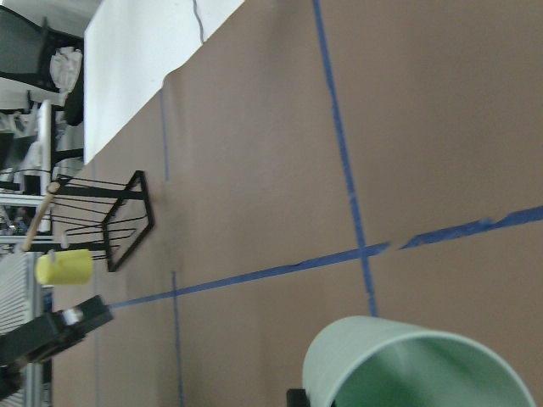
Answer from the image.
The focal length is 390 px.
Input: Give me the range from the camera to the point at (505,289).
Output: About 304 mm.
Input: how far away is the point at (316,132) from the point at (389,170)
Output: About 111 mm.
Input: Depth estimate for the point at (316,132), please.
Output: About 461 mm.
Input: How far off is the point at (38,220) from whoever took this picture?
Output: About 741 mm.
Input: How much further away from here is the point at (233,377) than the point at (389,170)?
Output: About 162 mm.
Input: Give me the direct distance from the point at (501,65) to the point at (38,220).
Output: About 772 mm.
